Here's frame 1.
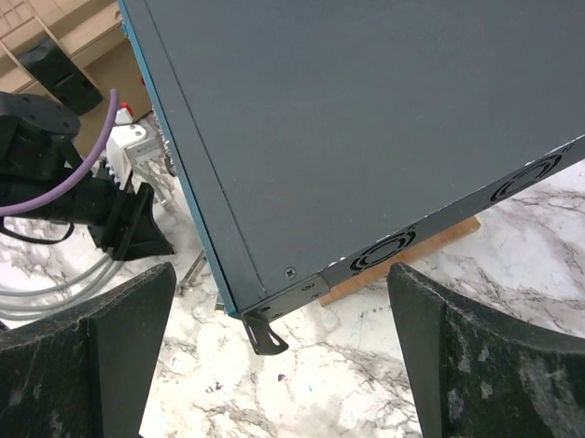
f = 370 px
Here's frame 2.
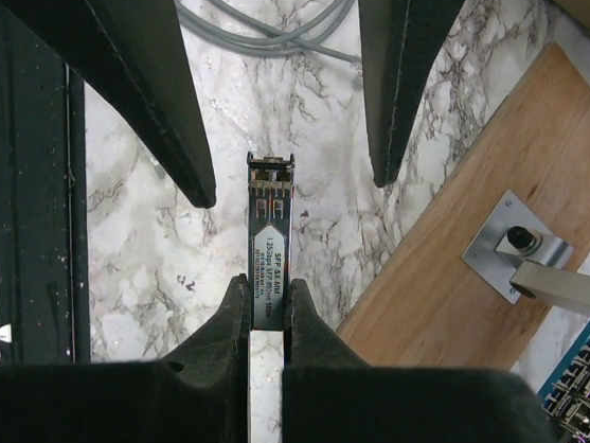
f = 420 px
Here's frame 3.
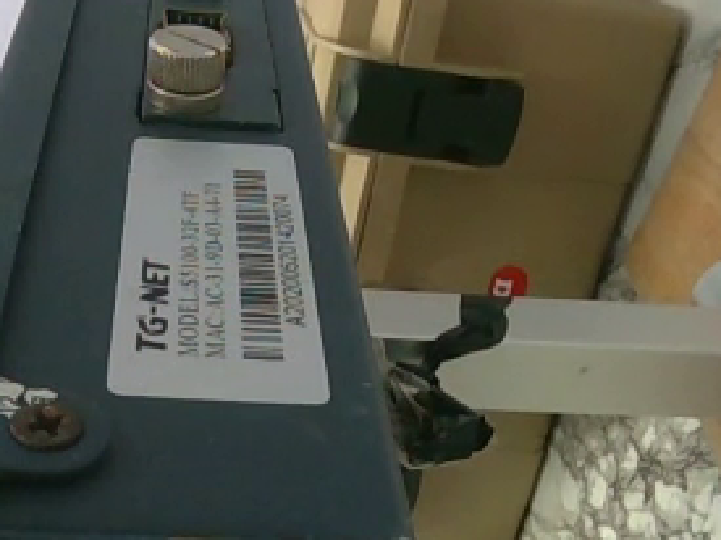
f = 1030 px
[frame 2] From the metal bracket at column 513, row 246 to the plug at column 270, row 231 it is 412mm.
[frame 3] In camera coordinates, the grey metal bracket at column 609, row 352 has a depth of 352mm.
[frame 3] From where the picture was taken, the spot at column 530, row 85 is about 653mm away.
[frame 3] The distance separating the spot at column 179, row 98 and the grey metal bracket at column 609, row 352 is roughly 245mm.
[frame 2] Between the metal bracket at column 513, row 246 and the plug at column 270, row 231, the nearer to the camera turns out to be the plug.
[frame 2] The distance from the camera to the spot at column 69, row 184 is 372mm.
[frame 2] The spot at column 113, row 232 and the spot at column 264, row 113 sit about 184mm from each other.
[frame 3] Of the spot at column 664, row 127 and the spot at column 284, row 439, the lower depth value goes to the spot at column 284, row 439.
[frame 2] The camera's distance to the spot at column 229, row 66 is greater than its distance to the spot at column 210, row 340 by 313mm.
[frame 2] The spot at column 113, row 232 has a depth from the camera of 385mm.
